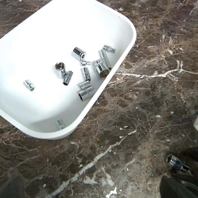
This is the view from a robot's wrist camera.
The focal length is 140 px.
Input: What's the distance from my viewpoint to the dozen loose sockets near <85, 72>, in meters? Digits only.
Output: 0.269
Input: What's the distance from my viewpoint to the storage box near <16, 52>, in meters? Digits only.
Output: 0.232
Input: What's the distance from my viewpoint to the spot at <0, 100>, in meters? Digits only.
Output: 0.204
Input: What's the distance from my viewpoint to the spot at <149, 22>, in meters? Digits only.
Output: 0.372
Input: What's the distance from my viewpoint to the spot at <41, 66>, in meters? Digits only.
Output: 0.267
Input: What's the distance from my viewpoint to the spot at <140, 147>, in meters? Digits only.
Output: 0.231
